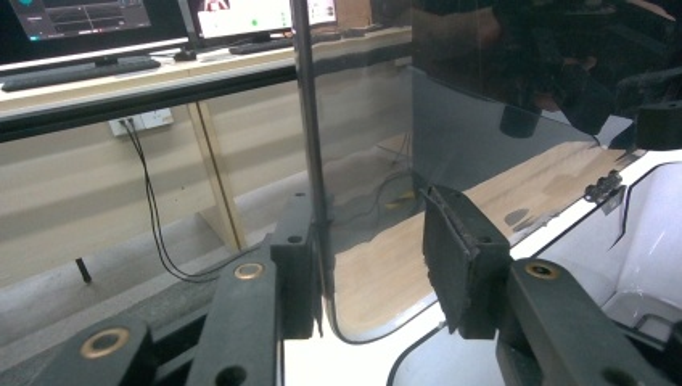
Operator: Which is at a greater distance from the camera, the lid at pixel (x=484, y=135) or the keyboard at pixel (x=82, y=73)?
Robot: I'd go with the keyboard.
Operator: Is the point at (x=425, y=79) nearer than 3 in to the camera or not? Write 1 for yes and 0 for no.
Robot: 0
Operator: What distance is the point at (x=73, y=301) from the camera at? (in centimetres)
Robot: It's roughly 128.9 cm from the lens.
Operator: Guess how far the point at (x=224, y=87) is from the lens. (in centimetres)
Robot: Looks like 84.4 cm.
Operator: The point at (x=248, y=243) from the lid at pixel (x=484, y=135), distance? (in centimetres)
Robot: It's about 143.6 cm.
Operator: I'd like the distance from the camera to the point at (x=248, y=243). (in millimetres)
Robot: The point at (x=248, y=243) sits about 1477 mm away.
